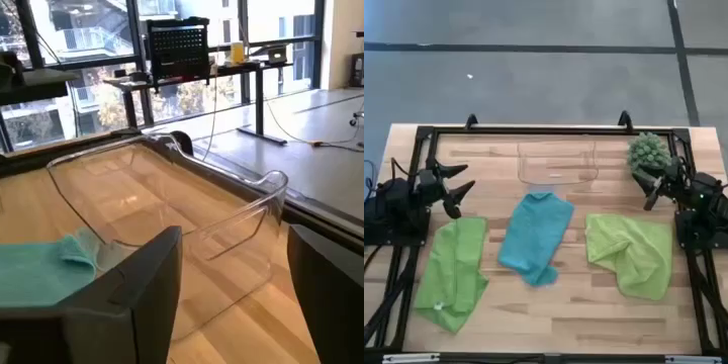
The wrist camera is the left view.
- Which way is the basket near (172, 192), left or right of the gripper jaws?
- Left.
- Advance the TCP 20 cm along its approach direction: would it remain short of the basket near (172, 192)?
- Yes.
